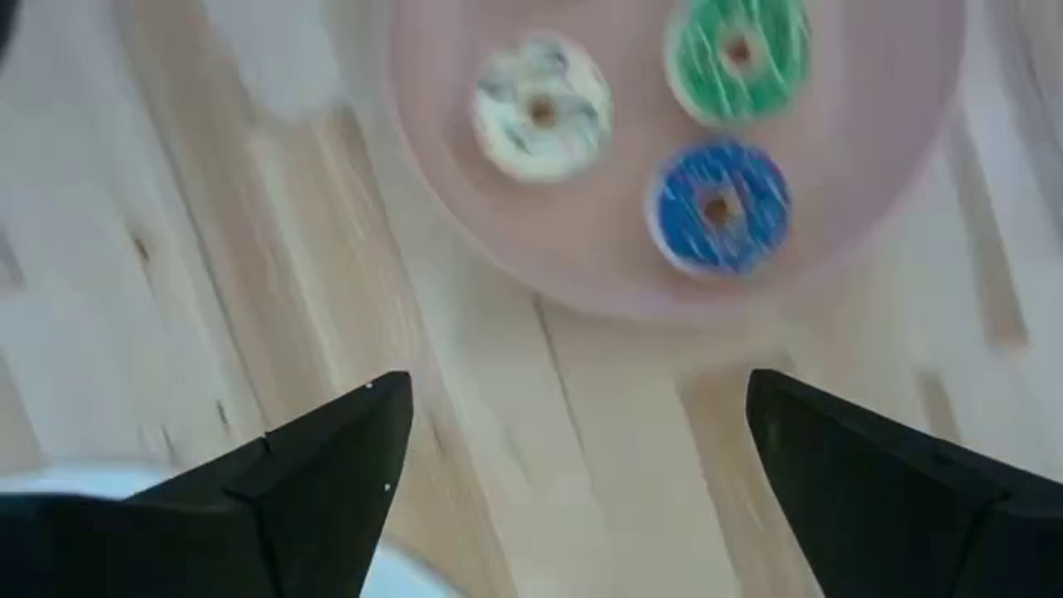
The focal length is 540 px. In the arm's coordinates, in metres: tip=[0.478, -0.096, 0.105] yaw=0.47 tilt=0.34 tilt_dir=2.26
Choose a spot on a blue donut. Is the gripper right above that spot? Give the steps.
Blue donut: at (718, 215)
Where the gripper would land: (582, 349)
Offset right in the picture ≈ 0.045 m
Offset up in the picture ≈ 0.048 m
Picture right, in the arm's axes = (cos(yaw), sin(yaw)) = (cos(0.47), sin(0.47)) = (0.892, 0.453)
Picture up, in the arm's axes = (-sin(yaw), cos(yaw)) = (-0.453, 0.892)
Move = offset right × picture right + offset up × picture up = 0.045 × (0.892, 0.453) + 0.048 × (-0.453, 0.892) = (0.018, 0.063) m
Target = tip + move = (0.478, -0.096) + (0.018, 0.063) = (0.496, -0.033) m
Distance to move = √(0.018² + 0.063²) = 0.066 m
Lined up (within 0.02 m)? 0.066 ≥ 0.02, so no
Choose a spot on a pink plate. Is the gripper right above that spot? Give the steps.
Pink plate: at (562, 233)
Where the gripper would land: (582, 349)
Offset right in the picture ≈ -0.006 m
Offset up in the picture ≈ 0.043 m
Picture right, in the arm's axes = (cos(yaw), sin(yaw)) = (cos(0.47), sin(0.47)) = (0.892, 0.453)
Picture up, in the arm's axes = (-sin(yaw), cos(yaw)) = (-0.453, 0.892)
Move = offset right × picture right + offset up × picture up = -0.006 × (0.892, 0.453) + 0.043 × (-0.453, 0.892) = (-0.025, 0.036) m
Target = tip + move = (0.478, -0.096) + (-0.025, 0.036) = (0.453, -0.060) m
Distance to move = √((-0.025)² + 0.036²) = 0.044 m
Lined up (within 0.02 m)? 0.044 ≥ 0.02, so no
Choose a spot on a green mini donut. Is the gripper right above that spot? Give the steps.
Green mini donut: at (736, 44)
Where the gripper would land: (582, 349)
Offset right in the picture ≈ 0.051 m
Offset up in the picture ≈ 0.102 m
Picture right, in the arm's axes = (cos(yaw), sin(yaw)) = (cos(0.47), sin(0.47)) = (0.892, 0.453)
Picture up, in the arm's axes = (-sin(yaw), cos(yaw)) = (-0.453, 0.892)
Move = offset right × picture right + offset up × picture up = 0.051 × (0.892, 0.453) + 0.102 × (-0.453, 0.892) = (-0.001, 0.114) m
Target = tip + move = (0.478, -0.096) + (-0.001, 0.114) = (0.477, 0.018) m
Distance to move = √((-0.001)² + 0.114²) = 0.114 m
Lined up (within 0.02 m)? 0.114 ≥ 0.02, so no
